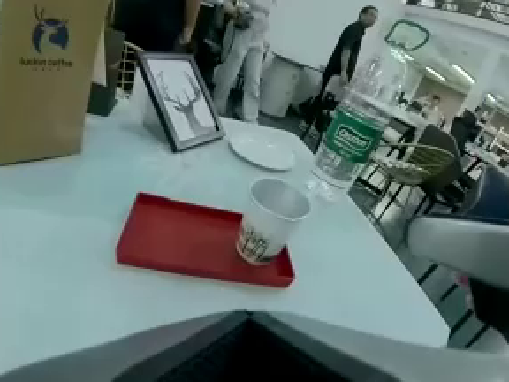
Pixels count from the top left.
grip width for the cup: 5.7 centimetres
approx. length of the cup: 9.9 centimetres
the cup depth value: 26.2 centimetres
